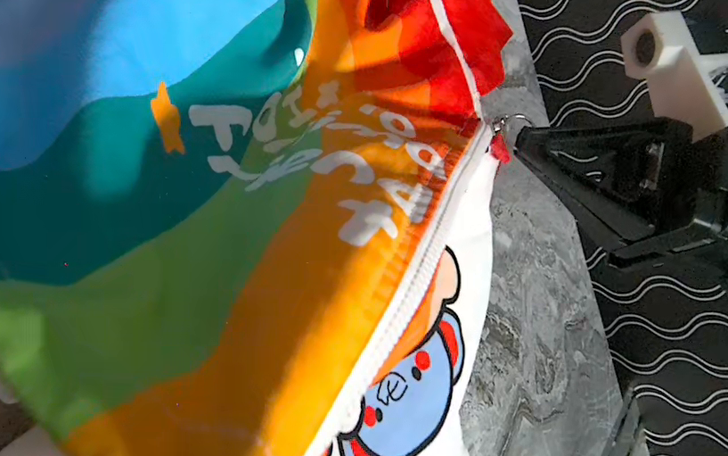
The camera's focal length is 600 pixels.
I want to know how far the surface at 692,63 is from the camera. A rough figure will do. 38 centimetres.
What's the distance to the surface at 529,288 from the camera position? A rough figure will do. 59 centimetres.
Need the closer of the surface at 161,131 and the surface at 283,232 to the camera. The surface at 283,232.
